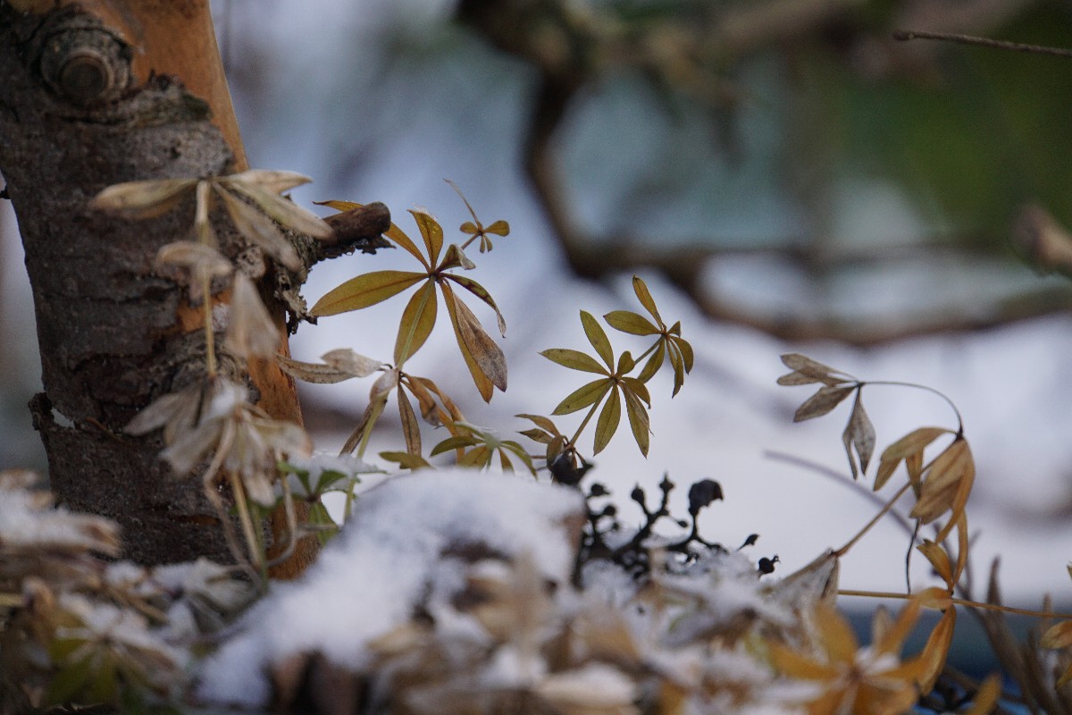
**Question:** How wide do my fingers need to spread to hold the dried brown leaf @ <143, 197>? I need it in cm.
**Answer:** 0.8 cm

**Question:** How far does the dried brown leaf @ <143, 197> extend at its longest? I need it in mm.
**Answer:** 25 mm

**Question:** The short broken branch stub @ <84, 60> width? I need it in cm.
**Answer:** 2.5 cm

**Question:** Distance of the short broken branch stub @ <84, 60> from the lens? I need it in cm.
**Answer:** 26.9 cm

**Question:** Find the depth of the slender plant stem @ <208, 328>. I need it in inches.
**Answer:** 9.7 in

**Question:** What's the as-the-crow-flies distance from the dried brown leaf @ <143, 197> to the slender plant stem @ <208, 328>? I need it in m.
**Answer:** 0.033 m

